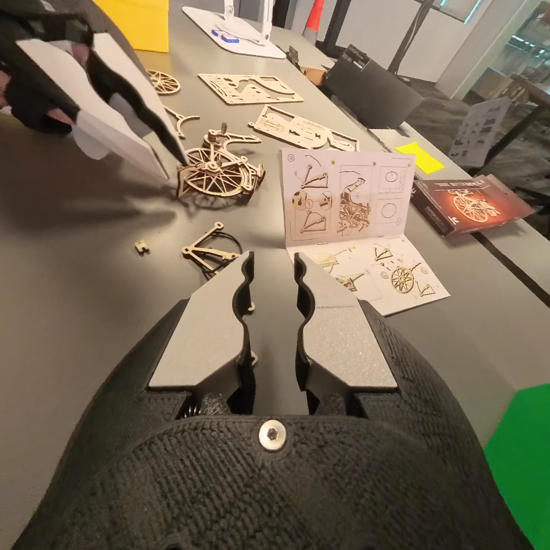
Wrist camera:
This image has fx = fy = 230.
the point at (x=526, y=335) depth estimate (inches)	9.7
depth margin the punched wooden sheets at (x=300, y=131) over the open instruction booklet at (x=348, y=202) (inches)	4.7
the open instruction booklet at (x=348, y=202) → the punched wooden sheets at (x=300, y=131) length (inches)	7.6
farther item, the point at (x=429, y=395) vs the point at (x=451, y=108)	point at (x=451, y=108)
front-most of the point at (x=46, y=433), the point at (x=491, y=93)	point at (x=46, y=433)
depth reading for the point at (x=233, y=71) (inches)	16.5
